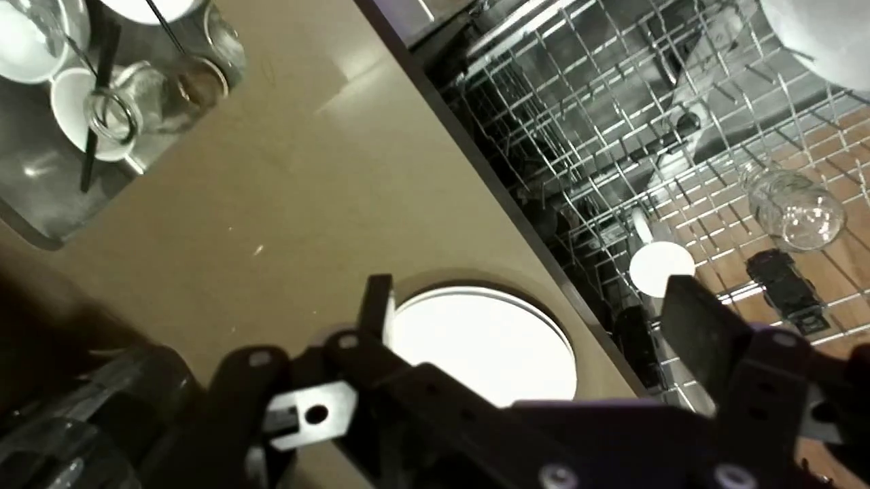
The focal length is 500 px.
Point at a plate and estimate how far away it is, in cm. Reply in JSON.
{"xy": [486, 346], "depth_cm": 48.7}
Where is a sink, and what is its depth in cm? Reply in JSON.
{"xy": [41, 183], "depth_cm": 63.4}
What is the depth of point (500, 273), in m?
0.464
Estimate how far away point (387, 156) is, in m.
0.427
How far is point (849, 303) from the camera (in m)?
0.671
